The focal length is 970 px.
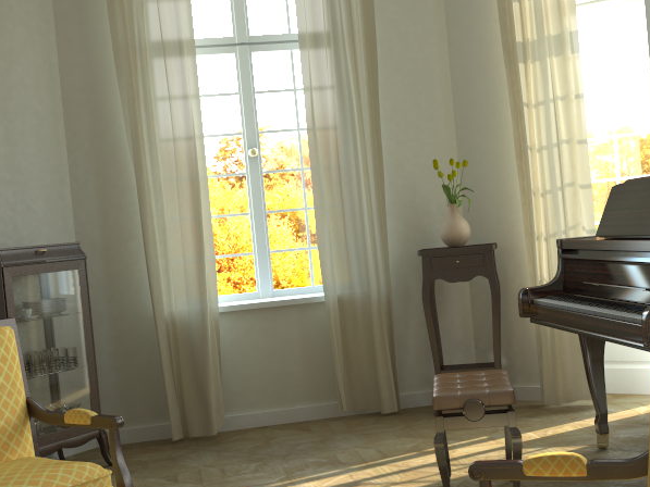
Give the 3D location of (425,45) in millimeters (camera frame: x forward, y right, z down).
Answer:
(6854, 714, -1416)

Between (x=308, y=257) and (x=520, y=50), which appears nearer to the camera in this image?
(x=520, y=50)

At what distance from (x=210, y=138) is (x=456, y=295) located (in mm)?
2094

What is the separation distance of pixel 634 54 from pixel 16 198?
414 centimetres

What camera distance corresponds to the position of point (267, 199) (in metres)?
7.02

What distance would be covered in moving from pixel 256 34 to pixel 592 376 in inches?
137

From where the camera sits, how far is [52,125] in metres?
6.44

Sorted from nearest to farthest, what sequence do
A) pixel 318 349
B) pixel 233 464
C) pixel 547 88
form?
pixel 233 464
pixel 547 88
pixel 318 349

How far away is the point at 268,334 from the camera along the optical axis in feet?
22.0

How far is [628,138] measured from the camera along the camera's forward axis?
645 cm

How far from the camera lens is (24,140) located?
6261mm

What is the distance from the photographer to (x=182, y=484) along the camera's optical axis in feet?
17.5

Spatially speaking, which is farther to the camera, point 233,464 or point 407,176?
point 407,176

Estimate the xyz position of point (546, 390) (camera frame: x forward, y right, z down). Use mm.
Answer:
(6362, 1468, 980)

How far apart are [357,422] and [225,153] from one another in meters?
2.13

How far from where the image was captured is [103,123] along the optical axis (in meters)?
6.55

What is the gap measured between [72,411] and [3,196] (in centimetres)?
272

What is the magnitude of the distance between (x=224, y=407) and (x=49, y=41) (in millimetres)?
2720

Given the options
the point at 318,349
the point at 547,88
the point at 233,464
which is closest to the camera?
the point at 233,464

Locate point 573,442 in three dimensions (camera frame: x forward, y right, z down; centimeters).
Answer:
(537, 139, 112)

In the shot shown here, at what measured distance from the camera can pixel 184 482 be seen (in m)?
5.38

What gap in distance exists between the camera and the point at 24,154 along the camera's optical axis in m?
6.25

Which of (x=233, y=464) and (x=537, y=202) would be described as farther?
(x=537, y=202)
